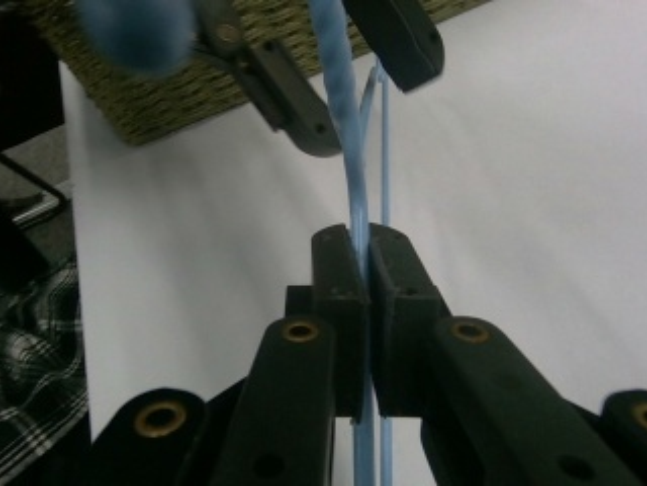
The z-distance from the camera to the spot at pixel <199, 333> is 0.259 m.
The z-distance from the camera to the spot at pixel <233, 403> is 0.064 m.
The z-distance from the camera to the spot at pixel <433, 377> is 0.070 m.
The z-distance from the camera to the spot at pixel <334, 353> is 0.068 m.
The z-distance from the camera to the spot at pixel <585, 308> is 0.226 m.
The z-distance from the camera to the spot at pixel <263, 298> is 0.262 m.
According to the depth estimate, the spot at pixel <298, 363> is 0.065 m from the camera.
